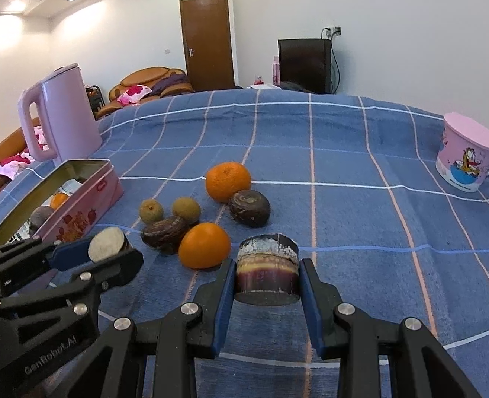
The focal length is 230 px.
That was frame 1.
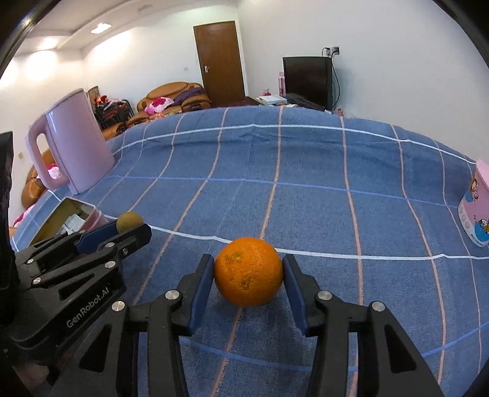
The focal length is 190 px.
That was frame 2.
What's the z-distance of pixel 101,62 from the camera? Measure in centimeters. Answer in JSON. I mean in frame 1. {"result_cm": 297.9}
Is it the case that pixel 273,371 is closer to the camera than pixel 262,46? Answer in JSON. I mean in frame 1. {"result": true}
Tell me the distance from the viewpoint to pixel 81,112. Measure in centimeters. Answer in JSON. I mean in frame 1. {"result_cm": 37.8}
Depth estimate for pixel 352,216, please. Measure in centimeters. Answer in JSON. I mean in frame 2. {"result_cm": 16.9}
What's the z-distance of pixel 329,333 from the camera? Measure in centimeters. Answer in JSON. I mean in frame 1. {"result_cm": 6.3}
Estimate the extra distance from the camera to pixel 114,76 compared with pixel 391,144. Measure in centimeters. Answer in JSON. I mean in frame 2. {"result_cm": 228.9}
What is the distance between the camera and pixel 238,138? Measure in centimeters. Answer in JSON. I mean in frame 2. {"result_cm": 25.3}
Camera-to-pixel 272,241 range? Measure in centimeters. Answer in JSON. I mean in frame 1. {"result_cm": 11.0}
